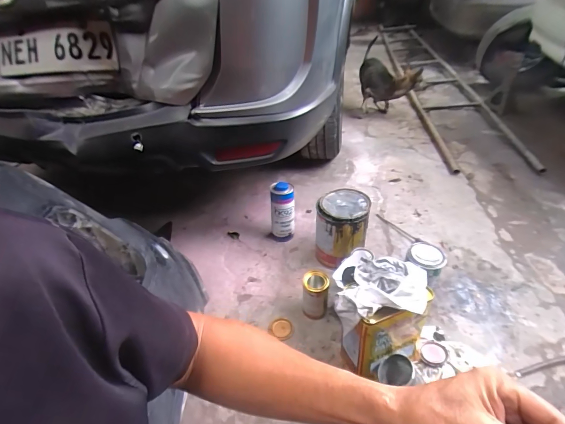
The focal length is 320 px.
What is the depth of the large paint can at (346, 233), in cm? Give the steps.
Opposite edges: (337, 189), (337, 267)
Physical span ≈ 25.6 cm
Span in the image = 267 - 189 = 78 px
Depth = focal length · physical span / span in the image = 320 · 25.6 / 78 = 105.0 cm
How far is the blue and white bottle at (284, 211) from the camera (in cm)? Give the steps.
Opposite edges: (281, 181), (284, 241)
Physical span ≈ 21.6 cm
Span in the image = √((284 - 281)² + (241 - 181)²) = 60 px
Depth = focal length · physical span / span in the image = 320 · 21.6 / 60 = 115.2 cm
